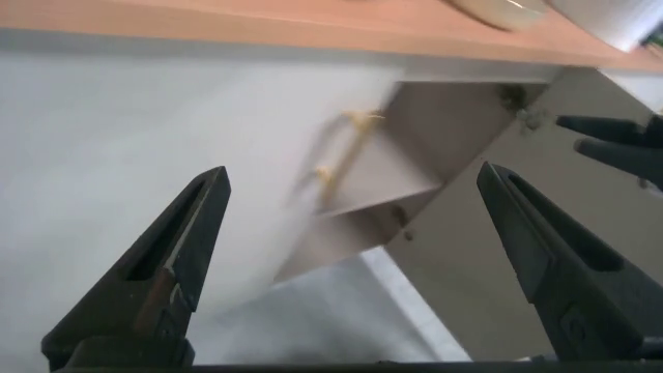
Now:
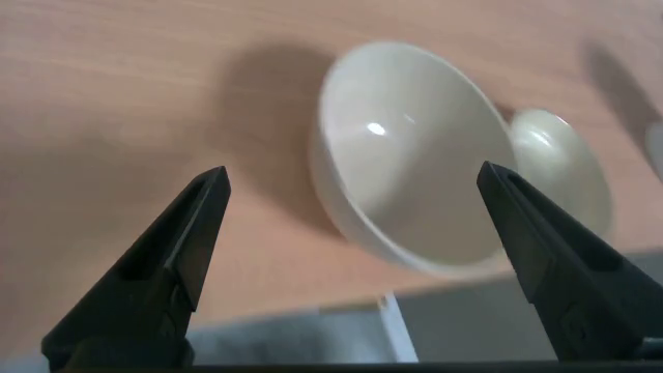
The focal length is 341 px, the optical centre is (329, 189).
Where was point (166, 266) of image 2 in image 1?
on the gripper
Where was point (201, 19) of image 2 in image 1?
out of view
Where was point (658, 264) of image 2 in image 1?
[600, 89]
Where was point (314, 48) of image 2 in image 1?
out of view
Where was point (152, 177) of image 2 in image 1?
out of view
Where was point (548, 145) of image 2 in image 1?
out of view
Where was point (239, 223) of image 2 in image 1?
out of view
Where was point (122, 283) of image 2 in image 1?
on the gripper
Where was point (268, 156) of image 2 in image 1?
out of view
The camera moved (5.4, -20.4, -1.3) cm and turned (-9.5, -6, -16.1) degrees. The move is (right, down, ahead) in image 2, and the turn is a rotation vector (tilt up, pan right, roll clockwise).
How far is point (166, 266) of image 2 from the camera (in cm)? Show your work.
Same point in image 1: it moves with the camera, so can't triangulate
Estimated depth ≈ 8.1 cm
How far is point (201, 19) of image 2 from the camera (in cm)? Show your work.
Same point in image 1: out of view, so can't triangulate
Estimated depth ≈ 22.6 cm
